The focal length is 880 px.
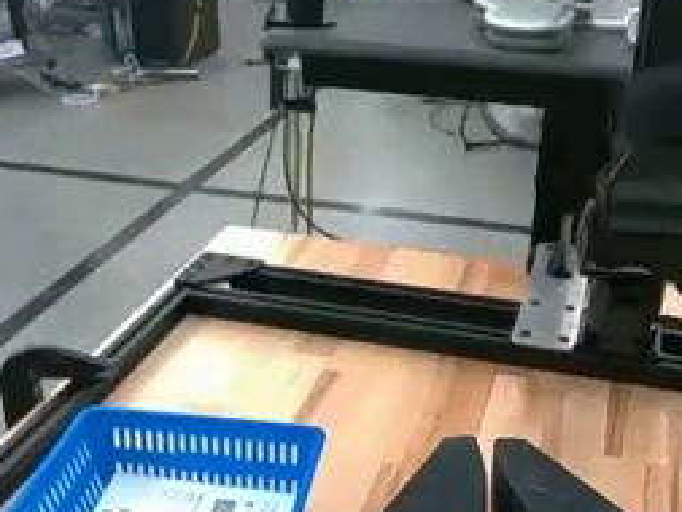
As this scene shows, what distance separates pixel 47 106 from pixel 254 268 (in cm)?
325.4

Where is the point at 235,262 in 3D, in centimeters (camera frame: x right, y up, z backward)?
(-9.3, -0.7, -79.7)

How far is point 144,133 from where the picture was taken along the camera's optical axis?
11.543 feet

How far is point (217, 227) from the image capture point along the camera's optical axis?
2.751m

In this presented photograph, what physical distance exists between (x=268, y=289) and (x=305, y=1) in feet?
1.341

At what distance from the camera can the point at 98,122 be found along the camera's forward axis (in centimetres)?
360.9

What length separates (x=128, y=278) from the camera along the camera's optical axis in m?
2.472

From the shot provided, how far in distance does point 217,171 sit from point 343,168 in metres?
0.446

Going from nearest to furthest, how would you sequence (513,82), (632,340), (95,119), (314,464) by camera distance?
(314,464) → (632,340) → (513,82) → (95,119)

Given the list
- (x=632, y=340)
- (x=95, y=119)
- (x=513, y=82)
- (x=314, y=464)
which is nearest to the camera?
(x=314, y=464)

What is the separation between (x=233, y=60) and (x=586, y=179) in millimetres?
3625

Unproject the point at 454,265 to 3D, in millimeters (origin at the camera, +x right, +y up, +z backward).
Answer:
(107, -10, -816)

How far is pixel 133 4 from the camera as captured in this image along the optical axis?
13.445 ft

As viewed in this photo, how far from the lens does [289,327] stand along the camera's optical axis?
0.724 meters

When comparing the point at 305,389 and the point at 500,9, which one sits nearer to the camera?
the point at 305,389

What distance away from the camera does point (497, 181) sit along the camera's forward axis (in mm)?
3034

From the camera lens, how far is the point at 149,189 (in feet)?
9.871

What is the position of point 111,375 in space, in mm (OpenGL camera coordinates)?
(-165, -88, -642)

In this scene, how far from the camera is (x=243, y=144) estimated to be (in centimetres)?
340.8

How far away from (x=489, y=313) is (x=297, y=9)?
1.579 ft

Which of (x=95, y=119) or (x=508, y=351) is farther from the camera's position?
(x=95, y=119)

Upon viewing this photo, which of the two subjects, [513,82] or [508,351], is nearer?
[508,351]

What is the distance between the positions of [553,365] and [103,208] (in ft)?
7.888
